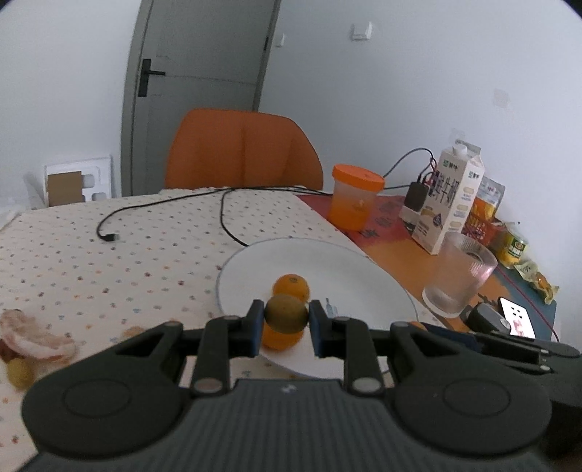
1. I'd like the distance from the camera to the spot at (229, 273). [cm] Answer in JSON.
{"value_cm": 26.0}
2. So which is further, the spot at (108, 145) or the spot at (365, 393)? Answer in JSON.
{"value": "spot at (108, 145)"}
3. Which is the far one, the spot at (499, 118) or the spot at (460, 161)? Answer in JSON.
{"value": "spot at (499, 118)"}
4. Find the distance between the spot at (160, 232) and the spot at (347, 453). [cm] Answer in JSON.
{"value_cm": 38.4}
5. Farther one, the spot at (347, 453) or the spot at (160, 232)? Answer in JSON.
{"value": "spot at (160, 232)"}
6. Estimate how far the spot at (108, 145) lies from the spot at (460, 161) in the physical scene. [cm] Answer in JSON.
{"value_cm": 166.3}
